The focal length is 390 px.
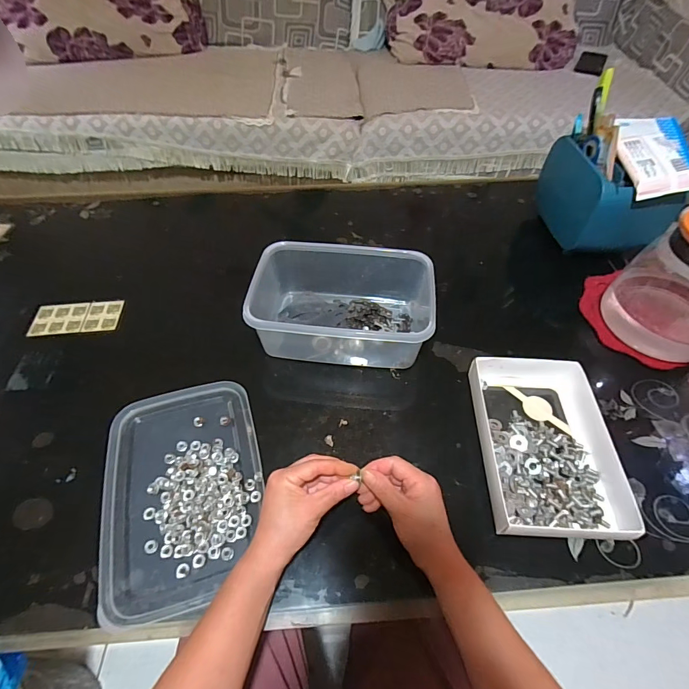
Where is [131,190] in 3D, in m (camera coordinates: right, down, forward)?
(-0.718, -0.520, 1.311)

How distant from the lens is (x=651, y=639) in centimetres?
70.3

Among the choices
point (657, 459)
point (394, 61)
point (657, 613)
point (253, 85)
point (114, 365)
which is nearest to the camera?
point (657, 459)

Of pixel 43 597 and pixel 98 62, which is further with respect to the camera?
pixel 98 62

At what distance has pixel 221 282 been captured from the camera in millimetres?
653

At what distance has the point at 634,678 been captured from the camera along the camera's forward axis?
0.675m

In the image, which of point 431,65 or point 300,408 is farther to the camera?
point 431,65

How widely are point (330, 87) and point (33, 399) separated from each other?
122.0 centimetres

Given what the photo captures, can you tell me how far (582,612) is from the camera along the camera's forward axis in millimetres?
730

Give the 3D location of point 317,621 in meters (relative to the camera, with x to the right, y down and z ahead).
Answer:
(-0.026, 0.264, 0.370)

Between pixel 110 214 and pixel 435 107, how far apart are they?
0.958 meters

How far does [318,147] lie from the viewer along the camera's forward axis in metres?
1.148

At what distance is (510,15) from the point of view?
4.055ft

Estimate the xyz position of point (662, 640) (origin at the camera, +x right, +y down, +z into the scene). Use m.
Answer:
(0.575, 0.535, 0.703)

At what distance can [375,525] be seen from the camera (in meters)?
0.414

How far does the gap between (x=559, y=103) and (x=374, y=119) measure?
1.823 ft

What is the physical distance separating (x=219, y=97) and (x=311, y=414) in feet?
3.687

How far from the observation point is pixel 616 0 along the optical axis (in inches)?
53.71

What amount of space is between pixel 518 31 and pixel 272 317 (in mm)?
1346

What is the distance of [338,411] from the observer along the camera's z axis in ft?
1.646

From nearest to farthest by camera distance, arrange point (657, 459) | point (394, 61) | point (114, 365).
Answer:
point (657, 459), point (114, 365), point (394, 61)

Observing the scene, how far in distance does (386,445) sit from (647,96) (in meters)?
1.421

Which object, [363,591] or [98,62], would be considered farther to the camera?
[98,62]
